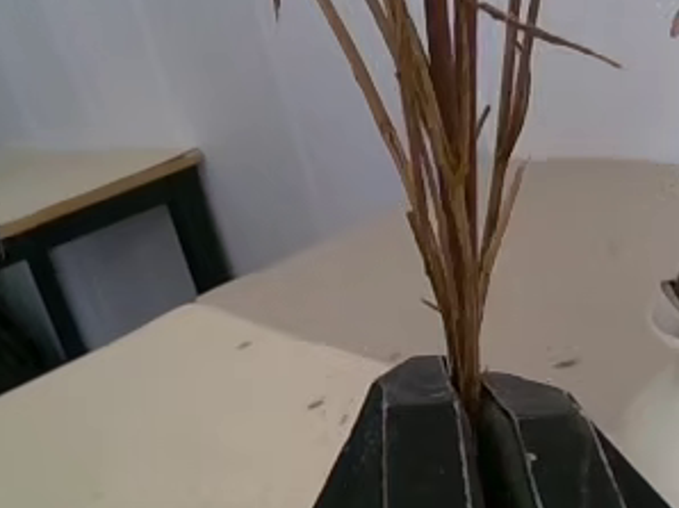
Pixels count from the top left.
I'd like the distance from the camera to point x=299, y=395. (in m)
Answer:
0.597m, roughly.
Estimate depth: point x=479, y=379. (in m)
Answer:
It's about 0.088m away.
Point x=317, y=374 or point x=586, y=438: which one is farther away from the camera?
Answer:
Point x=317, y=374 is more distant.
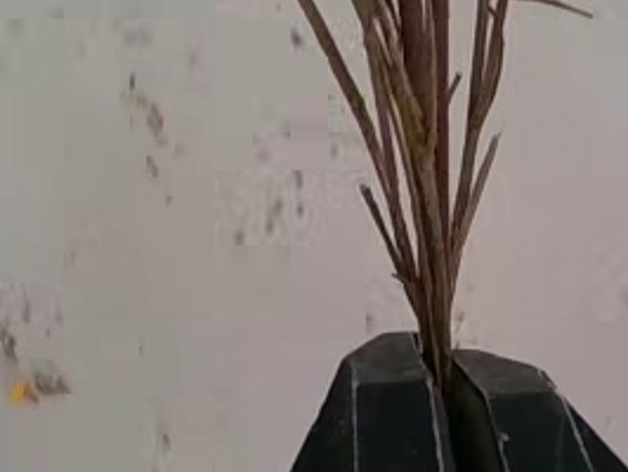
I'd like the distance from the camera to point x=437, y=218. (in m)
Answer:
0.096m, roughly.
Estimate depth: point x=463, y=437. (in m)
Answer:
It's about 0.079m away.
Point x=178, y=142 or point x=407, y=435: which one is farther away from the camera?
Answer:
Point x=178, y=142 is more distant.
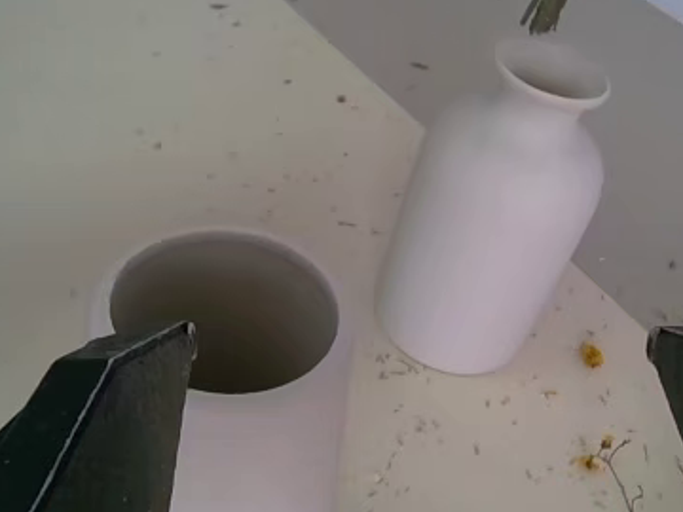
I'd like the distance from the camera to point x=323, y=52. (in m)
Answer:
0.569m, roughly.
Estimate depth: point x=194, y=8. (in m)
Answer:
It's about 0.577m away.
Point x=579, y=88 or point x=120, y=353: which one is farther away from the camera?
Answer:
Point x=579, y=88 is more distant.
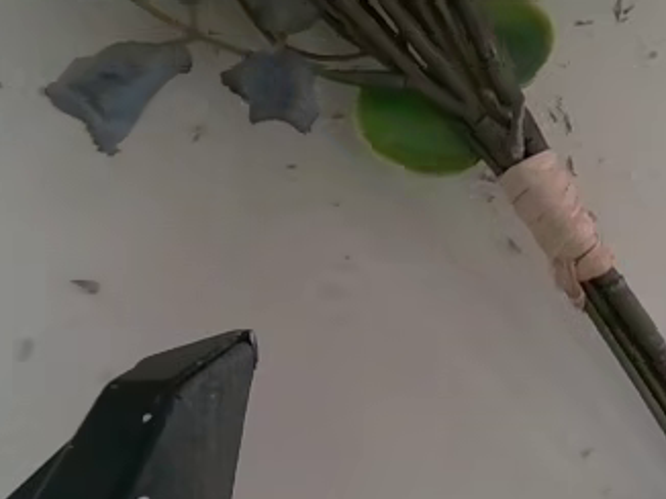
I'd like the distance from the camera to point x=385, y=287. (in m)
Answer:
0.167m, roughly.
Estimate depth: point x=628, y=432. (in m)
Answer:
It's about 0.161m away.
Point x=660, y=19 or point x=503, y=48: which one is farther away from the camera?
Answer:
Point x=660, y=19 is more distant.
